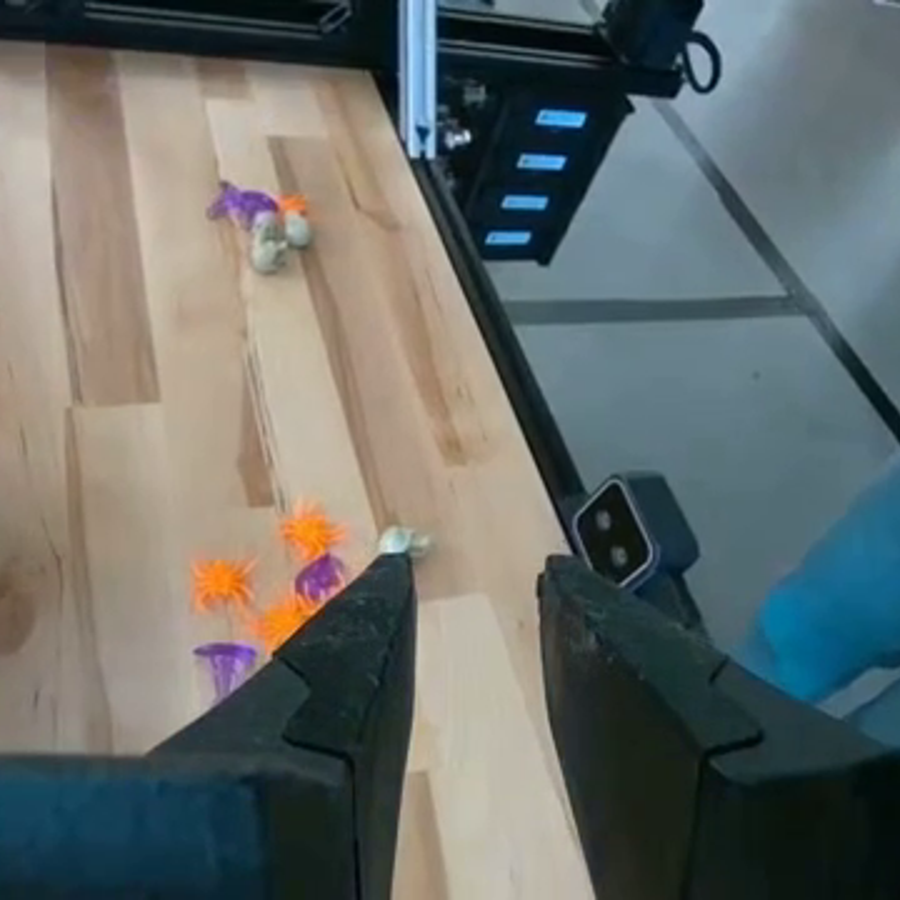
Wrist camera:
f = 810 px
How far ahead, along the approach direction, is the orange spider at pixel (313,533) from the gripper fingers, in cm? 23.8
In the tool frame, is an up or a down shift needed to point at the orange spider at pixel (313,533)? down
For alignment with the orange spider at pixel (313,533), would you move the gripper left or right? left
